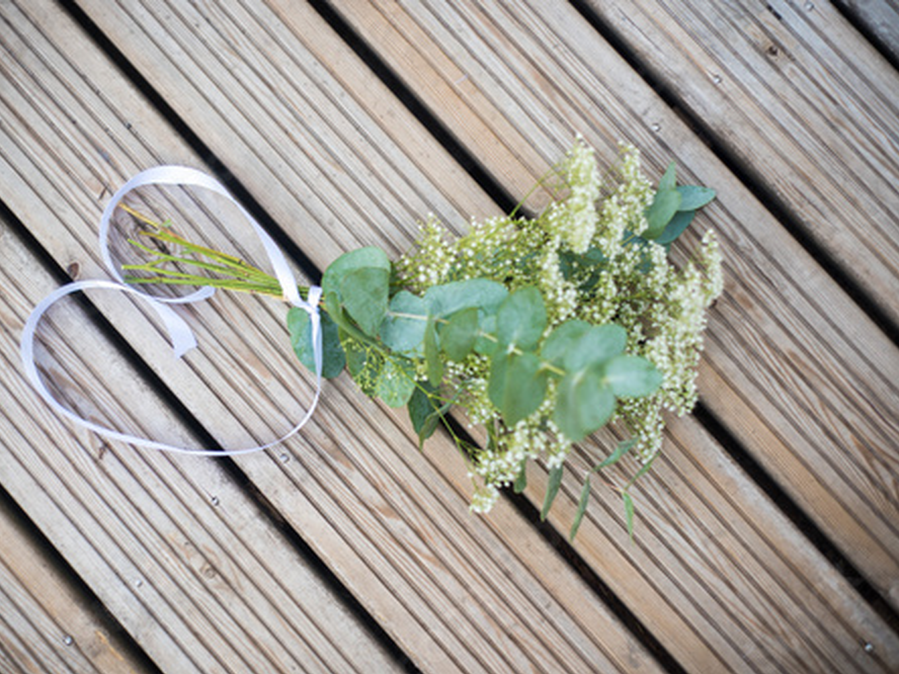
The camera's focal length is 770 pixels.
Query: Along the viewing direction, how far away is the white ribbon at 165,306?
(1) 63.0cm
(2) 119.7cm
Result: (1) 63.0cm
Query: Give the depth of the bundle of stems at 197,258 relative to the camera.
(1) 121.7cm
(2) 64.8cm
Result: (2) 64.8cm
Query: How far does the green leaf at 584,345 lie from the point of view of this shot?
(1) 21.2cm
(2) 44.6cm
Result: (2) 44.6cm
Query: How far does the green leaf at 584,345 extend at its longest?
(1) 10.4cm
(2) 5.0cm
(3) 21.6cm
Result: (2) 5.0cm
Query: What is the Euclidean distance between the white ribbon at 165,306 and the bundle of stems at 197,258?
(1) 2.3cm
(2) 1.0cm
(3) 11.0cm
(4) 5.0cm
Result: (4) 5.0cm
